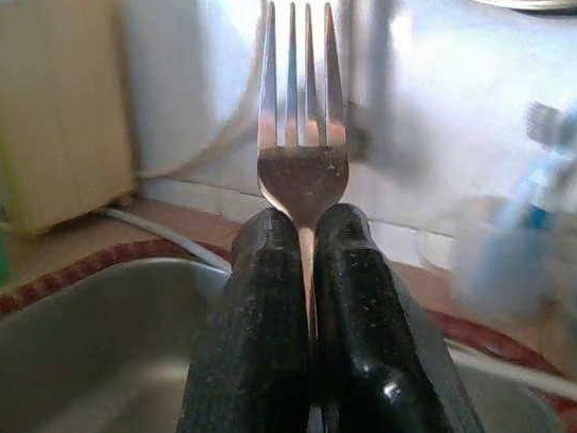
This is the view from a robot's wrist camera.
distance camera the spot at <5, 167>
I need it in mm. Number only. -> 376
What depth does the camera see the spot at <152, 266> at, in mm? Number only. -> 422
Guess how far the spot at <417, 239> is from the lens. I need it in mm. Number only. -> 385
